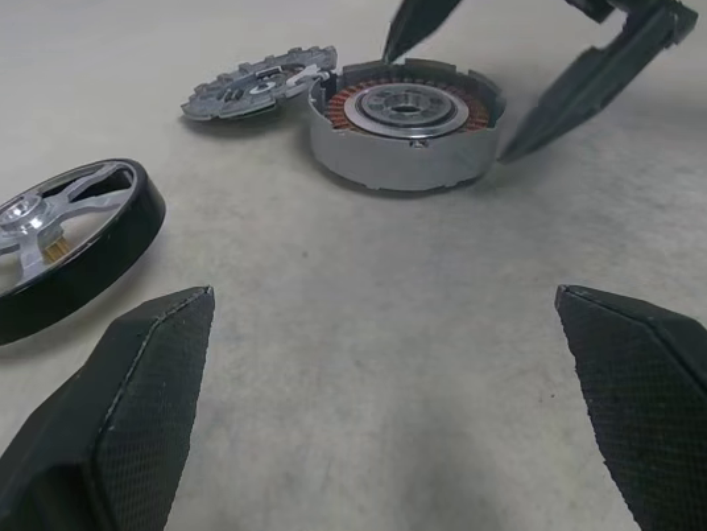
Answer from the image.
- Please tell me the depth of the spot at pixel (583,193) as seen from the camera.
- 0.227 meters
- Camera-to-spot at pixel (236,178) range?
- 0.235 meters
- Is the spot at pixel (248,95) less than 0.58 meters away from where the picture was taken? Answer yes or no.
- Yes
